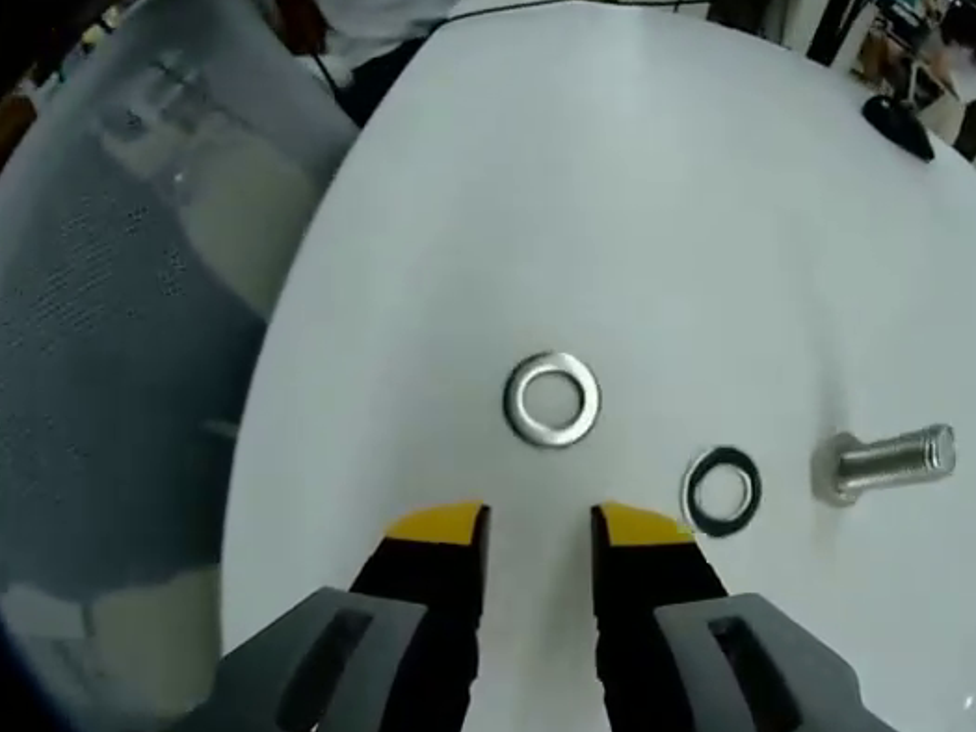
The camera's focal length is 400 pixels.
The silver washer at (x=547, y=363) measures 3.5 cm across.
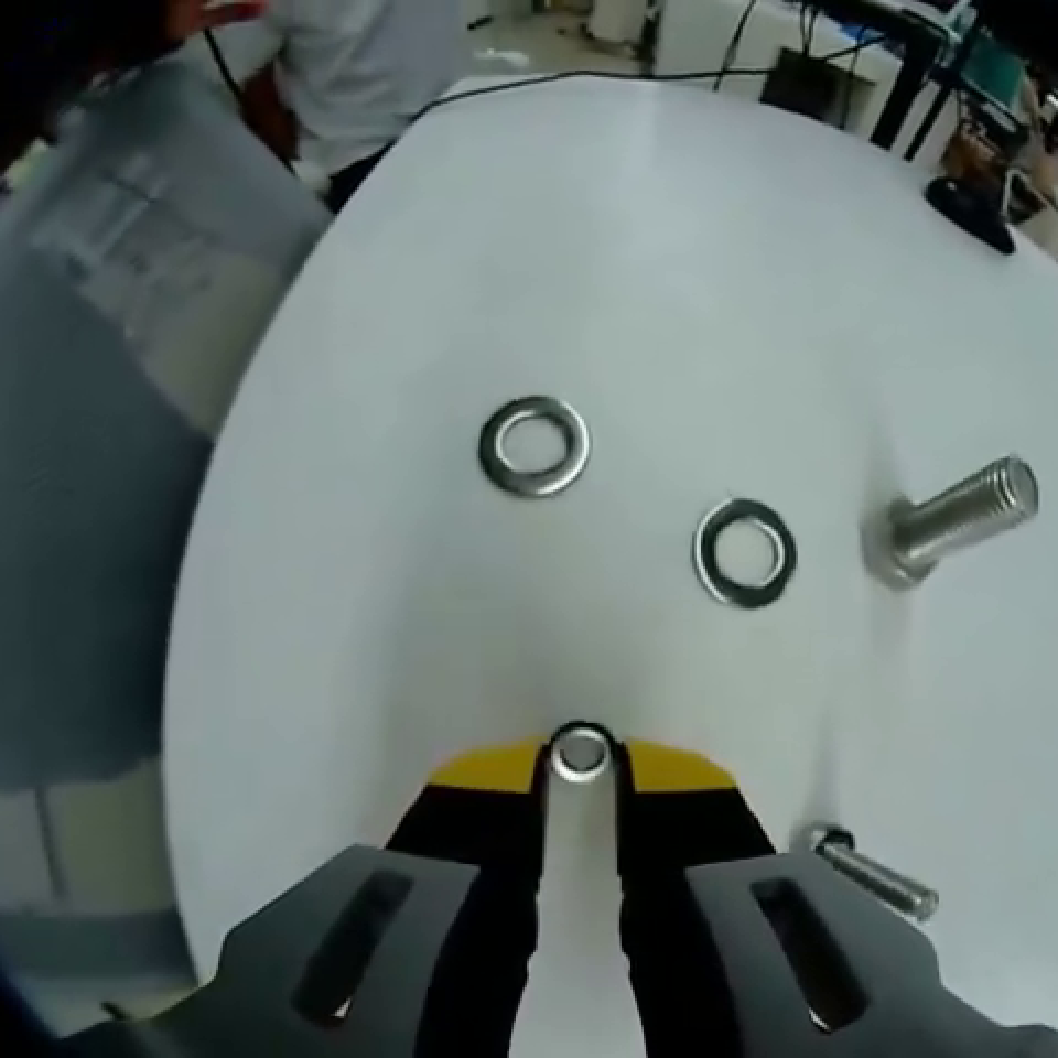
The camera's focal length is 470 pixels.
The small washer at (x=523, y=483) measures 3.5 cm across.
